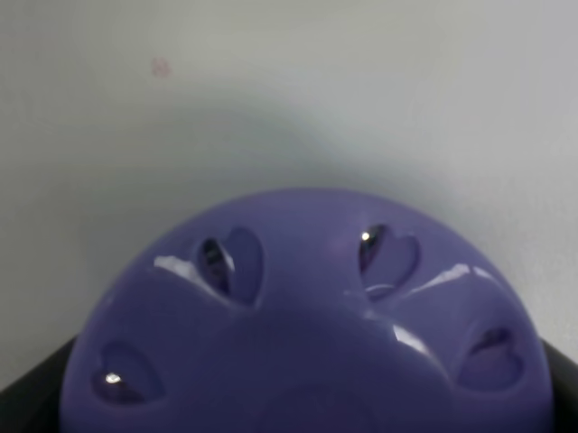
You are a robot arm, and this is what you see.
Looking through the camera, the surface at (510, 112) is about 12.5cm away.
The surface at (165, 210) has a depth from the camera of 12.4cm.
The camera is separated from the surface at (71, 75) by 12.2cm.
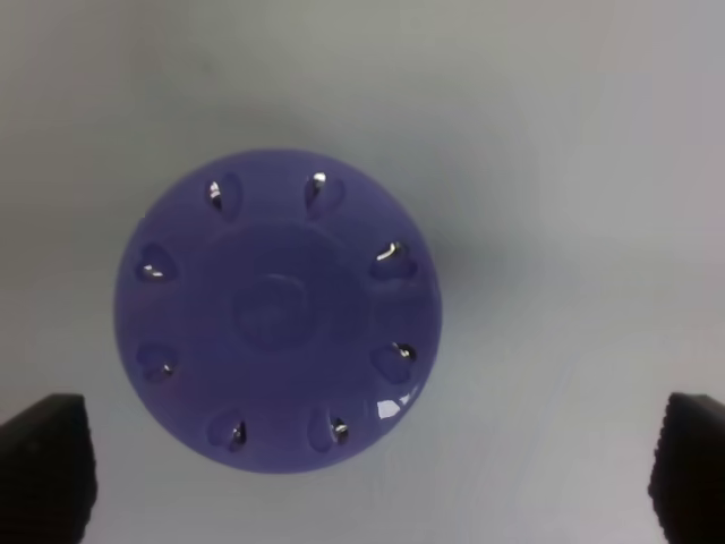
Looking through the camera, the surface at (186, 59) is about 20.2cm away.
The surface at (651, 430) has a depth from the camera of 19.5cm.
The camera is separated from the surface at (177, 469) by 20.5cm.
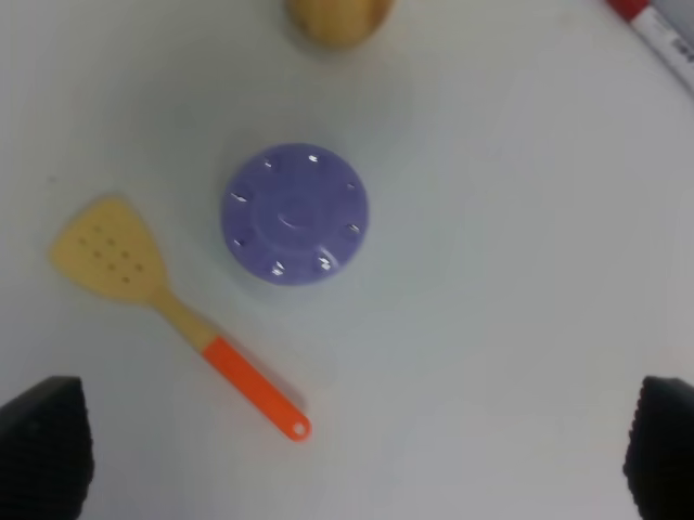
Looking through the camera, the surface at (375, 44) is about 39.5cm away.
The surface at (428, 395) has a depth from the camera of 36.1cm.
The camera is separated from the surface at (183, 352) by 35.2cm.
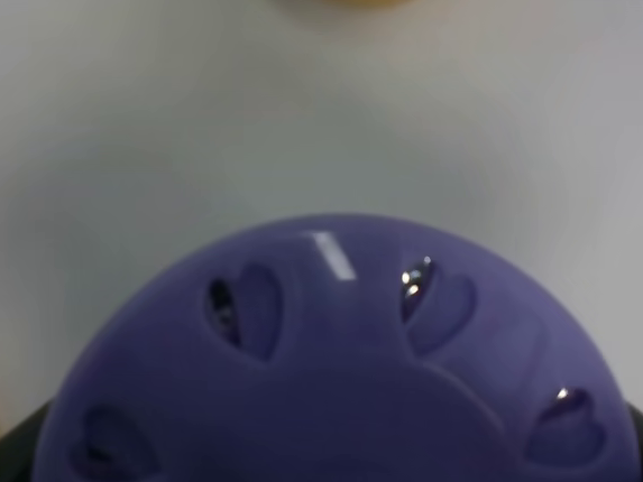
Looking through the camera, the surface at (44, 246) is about 18.1cm away.
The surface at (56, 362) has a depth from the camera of 17.6cm.
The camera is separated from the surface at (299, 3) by 20.1cm.
